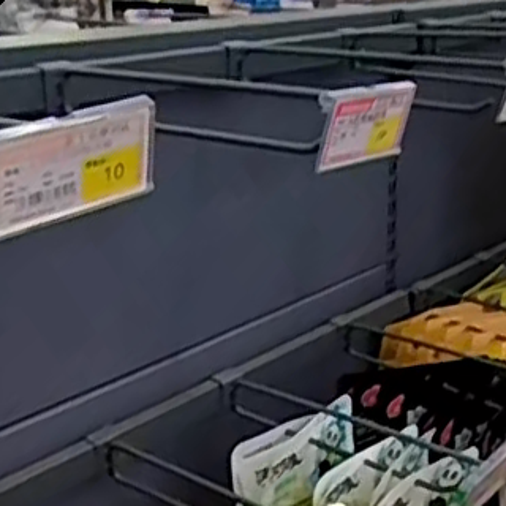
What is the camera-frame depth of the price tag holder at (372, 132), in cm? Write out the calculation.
Opposite edges: (318, 99), (413, 99)
Actual size across the line of sight ≈ 5.4 cm
Size in pixels = 413 - 318 = 95 px
Focal length ≈ 920 px
Distance from the camera = focal length * actual size / size in pixels = 920 * 5.4 / 95 = 52.3 cm
